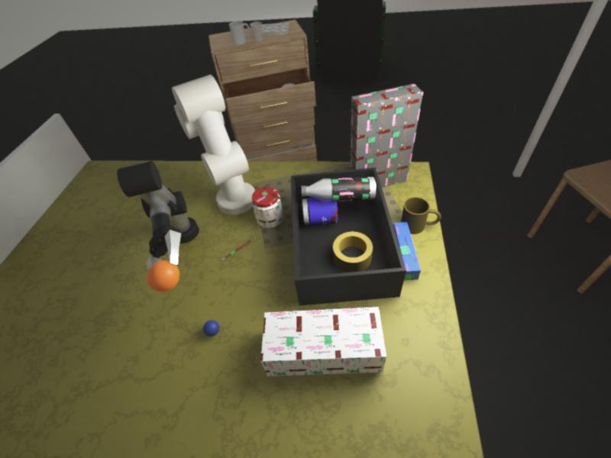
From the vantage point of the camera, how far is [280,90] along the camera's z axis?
201.4 centimetres

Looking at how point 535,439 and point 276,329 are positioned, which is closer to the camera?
point 276,329

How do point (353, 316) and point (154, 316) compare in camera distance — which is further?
point (154, 316)

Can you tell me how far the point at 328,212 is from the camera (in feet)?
3.29

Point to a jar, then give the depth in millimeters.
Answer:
[267,207], 1011 millimeters

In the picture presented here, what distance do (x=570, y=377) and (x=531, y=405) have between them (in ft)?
0.76

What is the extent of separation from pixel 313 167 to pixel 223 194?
34.8 centimetres

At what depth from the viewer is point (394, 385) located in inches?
29.18

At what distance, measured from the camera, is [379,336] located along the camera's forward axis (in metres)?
0.72

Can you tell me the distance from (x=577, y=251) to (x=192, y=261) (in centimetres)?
202.3

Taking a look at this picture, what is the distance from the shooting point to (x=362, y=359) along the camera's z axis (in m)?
0.71

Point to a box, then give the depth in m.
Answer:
[407, 251], 0.919 m

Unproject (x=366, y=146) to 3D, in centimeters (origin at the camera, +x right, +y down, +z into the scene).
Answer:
(18.2, -24.5, 101.3)

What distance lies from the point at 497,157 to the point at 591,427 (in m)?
1.72

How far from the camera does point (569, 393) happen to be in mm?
1432

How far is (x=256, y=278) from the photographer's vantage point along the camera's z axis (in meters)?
0.95

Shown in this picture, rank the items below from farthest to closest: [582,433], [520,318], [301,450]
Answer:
[520,318], [582,433], [301,450]

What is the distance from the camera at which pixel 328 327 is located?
0.75 metres

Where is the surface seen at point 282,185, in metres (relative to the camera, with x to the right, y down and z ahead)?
(-0.082, -0.155, 1.207)
